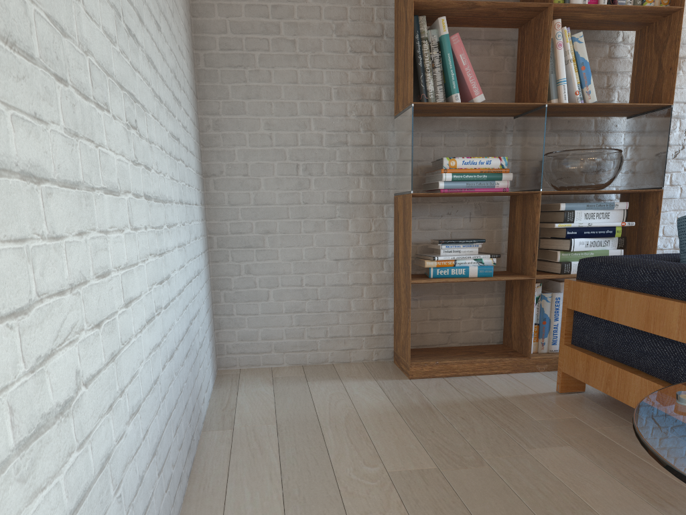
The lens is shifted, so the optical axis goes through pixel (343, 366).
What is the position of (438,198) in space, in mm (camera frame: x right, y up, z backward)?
(529, 928, -3236)

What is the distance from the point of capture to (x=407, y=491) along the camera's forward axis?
1.82 meters

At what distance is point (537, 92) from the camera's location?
2849 millimetres

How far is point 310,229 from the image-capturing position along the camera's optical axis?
10.4ft

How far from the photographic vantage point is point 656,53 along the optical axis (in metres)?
2.96

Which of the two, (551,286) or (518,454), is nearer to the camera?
(518,454)

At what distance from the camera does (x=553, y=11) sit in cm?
275

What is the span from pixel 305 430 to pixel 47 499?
1645mm

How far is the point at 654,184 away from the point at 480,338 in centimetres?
120

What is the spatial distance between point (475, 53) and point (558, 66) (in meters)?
0.47

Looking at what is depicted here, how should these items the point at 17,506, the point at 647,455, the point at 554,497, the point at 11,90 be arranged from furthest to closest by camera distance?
the point at 647,455
the point at 554,497
the point at 11,90
the point at 17,506

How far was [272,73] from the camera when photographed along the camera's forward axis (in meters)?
2.96

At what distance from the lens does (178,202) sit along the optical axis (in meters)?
2.04

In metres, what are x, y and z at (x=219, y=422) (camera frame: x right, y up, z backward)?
(-0.52, -0.23, -2.46)

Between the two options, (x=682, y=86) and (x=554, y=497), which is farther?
(x=682, y=86)

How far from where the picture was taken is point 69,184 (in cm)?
86

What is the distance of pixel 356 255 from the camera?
3250 millimetres

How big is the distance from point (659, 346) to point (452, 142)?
1674mm

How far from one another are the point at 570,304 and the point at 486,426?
728mm

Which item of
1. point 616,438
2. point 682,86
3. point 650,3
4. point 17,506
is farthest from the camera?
point 682,86

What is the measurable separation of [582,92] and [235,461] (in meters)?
2.44

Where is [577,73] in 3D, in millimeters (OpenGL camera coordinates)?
(1139, 1425, -2842)

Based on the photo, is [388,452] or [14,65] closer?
[14,65]
